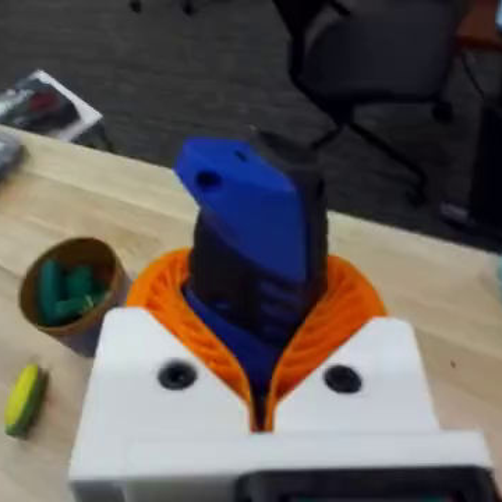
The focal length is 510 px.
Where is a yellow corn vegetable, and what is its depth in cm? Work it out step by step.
Position in the image: (27, 398)
Edge pixels: (13, 437), (37, 364)
Span in pixels = √((37 − 13)² + (437 − 364)²) = 77 px
Actual span ≈ 9.4 cm
Distance from the camera = focal length × actual span ÷ span in pixels = 510 × 9.4 ÷ 77 = 62.3 cm
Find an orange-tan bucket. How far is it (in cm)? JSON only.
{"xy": [75, 290], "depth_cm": 70.6}
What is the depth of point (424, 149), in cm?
197.0
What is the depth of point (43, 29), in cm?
338.1
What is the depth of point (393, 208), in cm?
182.4
